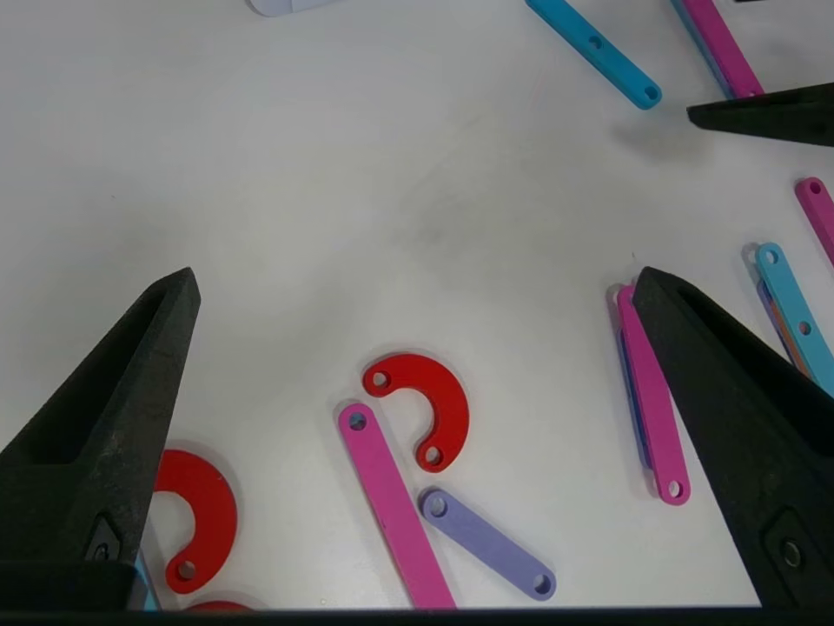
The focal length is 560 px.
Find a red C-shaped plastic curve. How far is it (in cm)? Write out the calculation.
Position in the image: (189, 476)
Edge pixels: (189, 453), (206, 583)
Apparent span = √((206 - 189)² + (583 - 453)²) = 131 px
Physical span ≈ 6.3 cm
Distance from the camera = focal length · physical span / apparent span = 560 · 6.3 / 131 = 26.9 cm
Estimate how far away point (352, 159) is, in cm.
33.8
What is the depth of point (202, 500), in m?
0.277
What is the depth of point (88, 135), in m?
0.314
